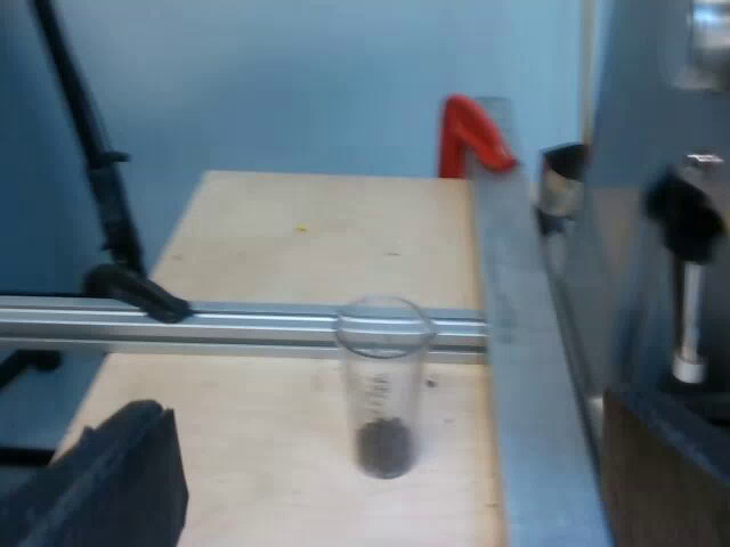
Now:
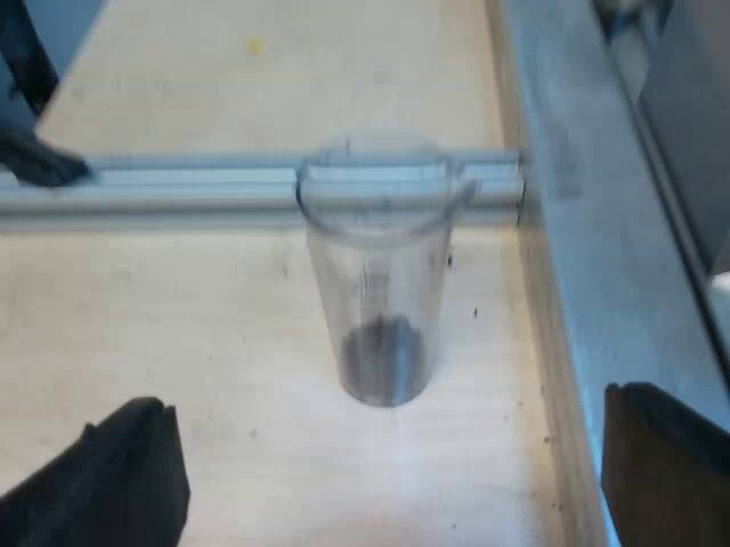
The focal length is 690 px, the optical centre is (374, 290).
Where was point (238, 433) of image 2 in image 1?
[286, 491]
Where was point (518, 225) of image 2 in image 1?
[480, 361]
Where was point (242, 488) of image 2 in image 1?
[287, 526]
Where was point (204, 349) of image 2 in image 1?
[264, 436]
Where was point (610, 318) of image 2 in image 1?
[526, 421]
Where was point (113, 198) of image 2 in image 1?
[207, 333]
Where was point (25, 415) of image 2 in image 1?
hidden
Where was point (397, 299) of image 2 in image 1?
[392, 400]
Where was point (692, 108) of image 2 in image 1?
[584, 292]
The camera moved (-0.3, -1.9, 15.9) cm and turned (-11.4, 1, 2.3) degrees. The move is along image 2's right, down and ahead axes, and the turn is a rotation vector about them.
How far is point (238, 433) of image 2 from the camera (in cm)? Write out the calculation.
Match in image 1: (286, 491)
Lens distortion: small
Corrected for the turn = (286, 491) rotated by (11.4, -1, -2.3) degrees = (282, 352)
Shift in y = 352 − 433 = -81 px
Pixels from centre = 352 − 290 = 62 px
Depth = (focal length × move down − pixels from centre × move ahead) ÷ shift = (690 × (-1.9) − 62 × 15.9) ÷ (-81) = (-1311 − 985.8) ÷ (-81) = -2296.8 ÷ (-81) = 28.4 cm
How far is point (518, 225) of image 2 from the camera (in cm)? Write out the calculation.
Match in image 1: (480, 361)
Lens distortion: small
Corrected for the turn = (480, 361) rotated by (11.4, -1, -2.3) degrees = (468, 219)
Shift in x = 468 − 518 = -50 px
Pixels from centre = 468 − 374 = 94 px
Depth = (focal length × move right − pixels from centre × move ahead) ÷ shift = (690 × (-0.3) − 94 × 15.9) ÷ (-50) = (-207 − 1494.6) ÷ (-50) = -1701.6 ÷ (-50) = 34.0 cm
